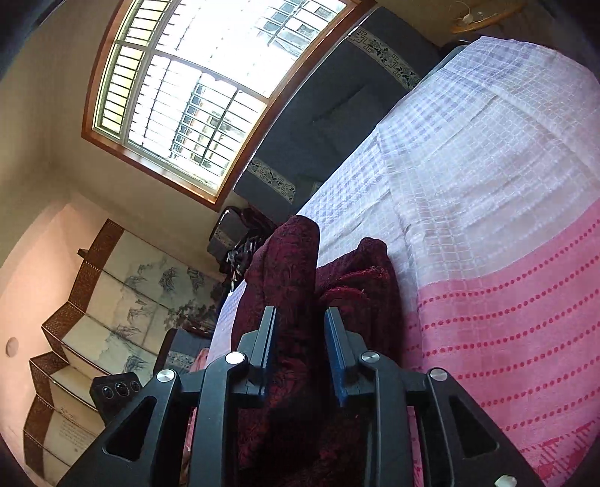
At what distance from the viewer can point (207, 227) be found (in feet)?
5.808

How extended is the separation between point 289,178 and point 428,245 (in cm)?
120.3

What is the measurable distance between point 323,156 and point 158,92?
4.545 feet

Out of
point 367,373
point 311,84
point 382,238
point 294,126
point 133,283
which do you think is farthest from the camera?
point 133,283

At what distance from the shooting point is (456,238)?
0.513 ft

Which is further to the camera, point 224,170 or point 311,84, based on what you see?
point 224,170

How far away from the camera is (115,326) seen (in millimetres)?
1442

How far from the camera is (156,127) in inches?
55.59

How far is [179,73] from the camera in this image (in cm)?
106.9

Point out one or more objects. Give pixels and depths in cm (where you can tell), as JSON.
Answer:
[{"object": "folding painted screen", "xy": [113, 300], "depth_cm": 150.8}, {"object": "garment", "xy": [296, 262]}]

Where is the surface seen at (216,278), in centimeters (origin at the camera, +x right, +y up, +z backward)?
(-75.7, -23.5, -204.1)

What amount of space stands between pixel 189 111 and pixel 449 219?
1807 mm

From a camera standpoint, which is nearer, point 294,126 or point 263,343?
point 263,343

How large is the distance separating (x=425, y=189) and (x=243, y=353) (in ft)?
0.769

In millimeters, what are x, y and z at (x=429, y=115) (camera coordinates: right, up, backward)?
(202, 213, -265)

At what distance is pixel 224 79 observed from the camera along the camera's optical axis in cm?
110.4

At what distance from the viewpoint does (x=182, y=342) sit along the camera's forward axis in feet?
4.719

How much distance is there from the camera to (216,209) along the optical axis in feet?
5.473
